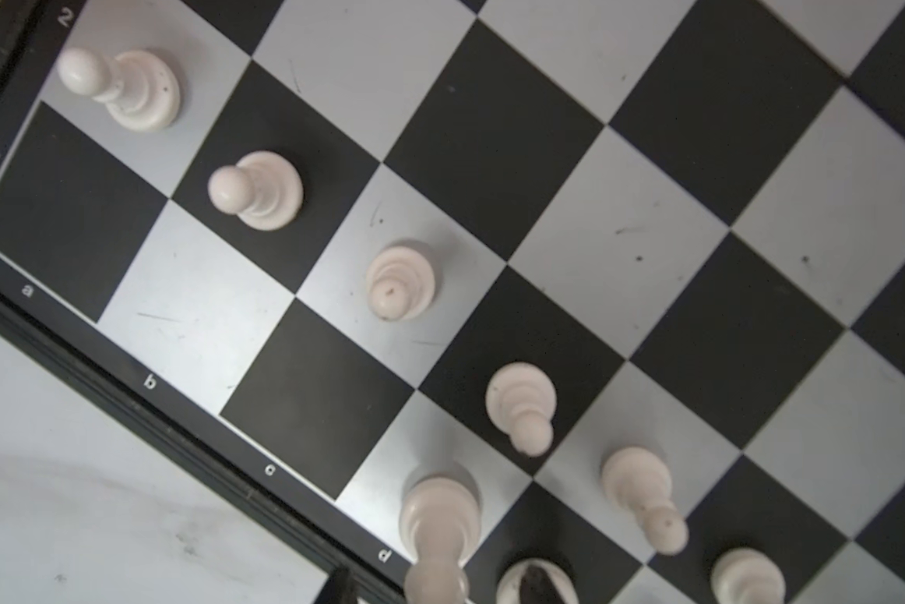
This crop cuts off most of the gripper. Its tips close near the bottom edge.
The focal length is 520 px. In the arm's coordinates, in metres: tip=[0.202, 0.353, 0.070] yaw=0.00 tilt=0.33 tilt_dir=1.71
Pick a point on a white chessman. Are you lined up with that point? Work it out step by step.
White chessman: pixel (128, 81)
Going straight down, the gripper lands at: (430, 562)
Error right in the picture ≈ -0.062 m
Error up in the picture ≈ 0.089 m
Picture right, in the arm's axes = (cos(yaw), sin(yaw)) = (cos(0.00), sin(0.00)) = (1.000, 0.000)
Picture up, in the arm's axes = (-sin(yaw), cos(yaw)) = (0.000, 1.000)
Move = error right × picture right + error up × picture up = -0.062 × (1.000, 0.000) + 0.089 × (0.000, 1.000) = (-0.062, 0.089) m
New position = tip + move = (0.202, 0.353) + (-0.062, 0.089) = (0.140, 0.442) m
Length of the move = √((-0.062)² + 0.089²) = 0.108 m
Lined up (within 0.02 m)? 0.108 ≥ 0.02, so no
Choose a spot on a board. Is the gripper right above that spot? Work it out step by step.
Board: pixel (772, 133)
Going straight down, the gripper lands at: (430, 562)
Error right in the picture ≈ 0.074 m
Error up in the picture ≈ 0.081 m
Picture right, in the arm's axes = (cos(yaw), sin(yaw)) = (cos(0.00), sin(0.00)) = (1.000, 0.000)
Picture up, in the arm's axes = (-sin(yaw), cos(yaw)) = (0.000, 1.000)
Move = error right × picture right + error up × picture up = 0.074 × (1.000, 0.000) + 0.081 × (0.000, 1.000) = (0.074, 0.081) m
New position = tip + move = (0.202, 0.353) + (0.074, 0.081) = (0.276, 0.434) m
Length of the move = √(0.074² + 0.081²) = 0.110 m
Lined up (within 0.02 m)? 0.110 ≥ 0.02, so no
